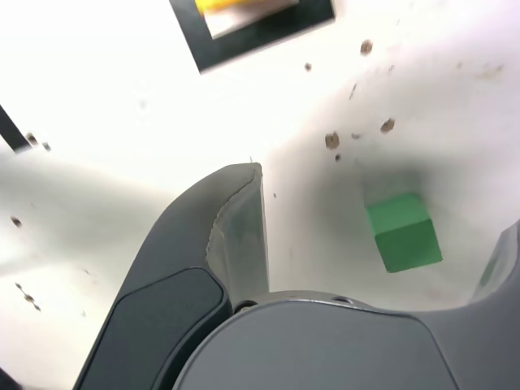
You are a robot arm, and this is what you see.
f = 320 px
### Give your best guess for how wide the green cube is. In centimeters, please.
Approximately 4 centimeters

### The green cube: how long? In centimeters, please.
Approximately 6 centimeters

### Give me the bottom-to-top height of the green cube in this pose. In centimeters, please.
Approximately 4 centimeters

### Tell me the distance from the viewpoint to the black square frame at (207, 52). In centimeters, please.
Approximately 22 centimeters

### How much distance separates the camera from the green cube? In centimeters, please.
Approximately 22 centimeters

